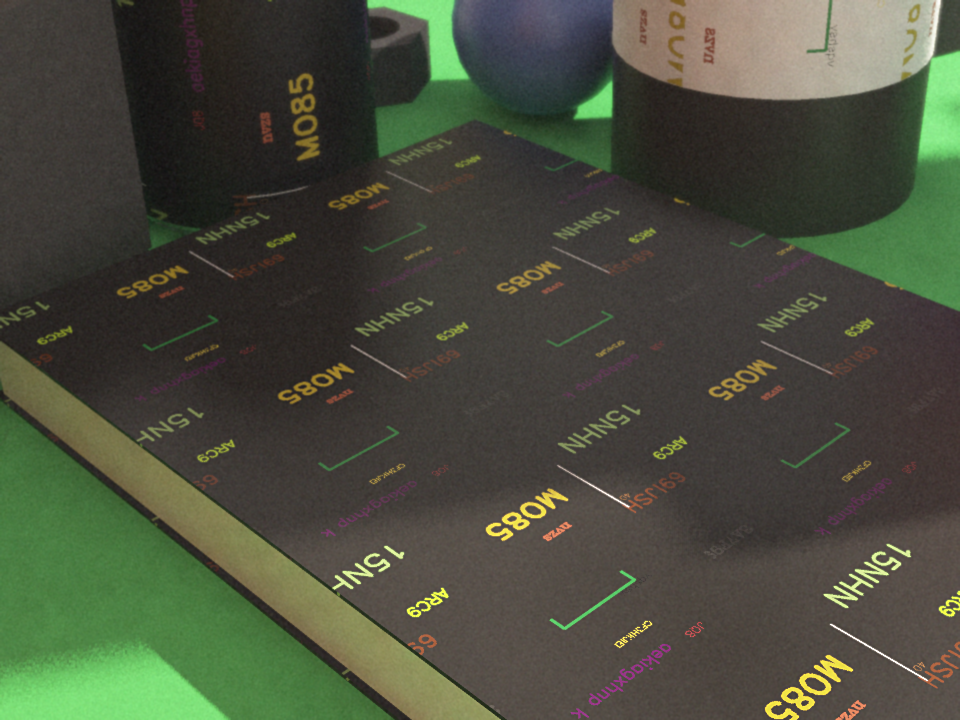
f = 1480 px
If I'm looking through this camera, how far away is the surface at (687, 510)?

The surface at (687, 510) appears at a camera distance of 26.9 centimeters.

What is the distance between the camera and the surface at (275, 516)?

The surface at (275, 516) has a depth from the camera of 27.1 centimeters.

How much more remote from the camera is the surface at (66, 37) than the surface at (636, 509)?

The extra depth of the surface at (66, 37) over the surface at (636, 509) is 8.9 centimeters.

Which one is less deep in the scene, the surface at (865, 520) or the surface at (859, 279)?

Of the surface at (865, 520) and the surface at (859, 279), the one in front from the camera's view is the surface at (865, 520).

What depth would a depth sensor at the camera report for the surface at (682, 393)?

The range from the camera to the surface at (682, 393) is 30.1 centimeters.

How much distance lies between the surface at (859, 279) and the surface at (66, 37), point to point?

Straight-line distance, the surface at (859, 279) to the surface at (66, 37): 19.6 centimeters.

